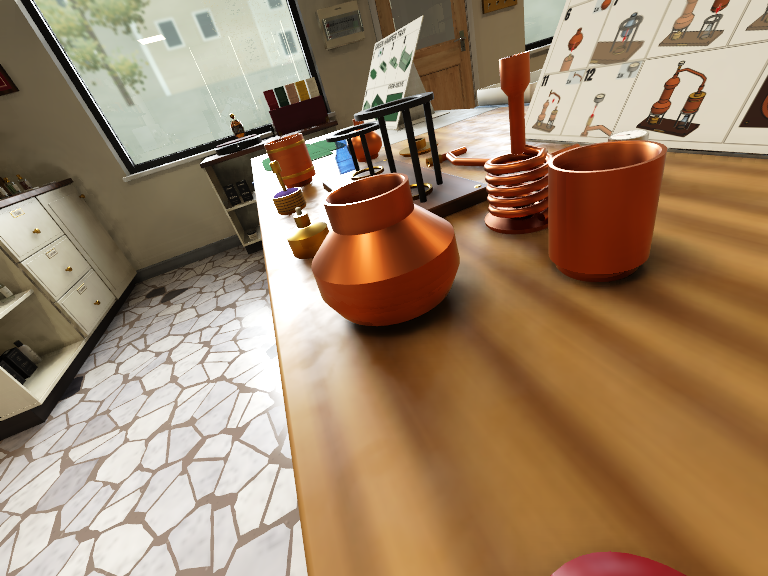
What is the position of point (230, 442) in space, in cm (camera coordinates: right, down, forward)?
(-53.1, 53.4, 117.4)

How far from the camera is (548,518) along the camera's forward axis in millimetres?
122

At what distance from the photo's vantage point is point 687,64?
0.361 metres

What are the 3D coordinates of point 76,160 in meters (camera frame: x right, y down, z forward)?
(-2.185, -0.906, 2.411)

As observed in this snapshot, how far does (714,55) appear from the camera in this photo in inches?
13.41

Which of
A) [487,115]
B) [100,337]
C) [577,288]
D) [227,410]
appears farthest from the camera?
[100,337]

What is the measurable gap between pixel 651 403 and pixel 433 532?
108 millimetres

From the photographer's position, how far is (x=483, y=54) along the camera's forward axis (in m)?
3.074

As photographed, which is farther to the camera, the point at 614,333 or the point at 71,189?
the point at 71,189

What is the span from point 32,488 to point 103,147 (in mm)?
2236

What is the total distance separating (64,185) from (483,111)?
2.787 metres

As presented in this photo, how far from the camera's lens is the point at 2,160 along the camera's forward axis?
228.1 centimetres

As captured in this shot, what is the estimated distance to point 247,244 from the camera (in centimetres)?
266.8

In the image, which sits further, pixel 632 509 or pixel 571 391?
pixel 571 391

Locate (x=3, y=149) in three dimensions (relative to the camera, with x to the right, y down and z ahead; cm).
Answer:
(-253.4, -92.2, 226.1)

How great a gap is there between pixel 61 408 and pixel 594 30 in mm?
2329

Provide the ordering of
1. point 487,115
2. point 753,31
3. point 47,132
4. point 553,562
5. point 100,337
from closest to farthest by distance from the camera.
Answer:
point 553,562, point 753,31, point 487,115, point 100,337, point 47,132

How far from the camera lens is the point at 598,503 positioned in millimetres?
122

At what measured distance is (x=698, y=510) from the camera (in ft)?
0.372

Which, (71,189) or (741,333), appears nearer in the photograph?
(741,333)

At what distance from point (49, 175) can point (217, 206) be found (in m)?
1.070

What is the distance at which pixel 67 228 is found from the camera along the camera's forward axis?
2.148 meters

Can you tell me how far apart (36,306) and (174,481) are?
1435 millimetres
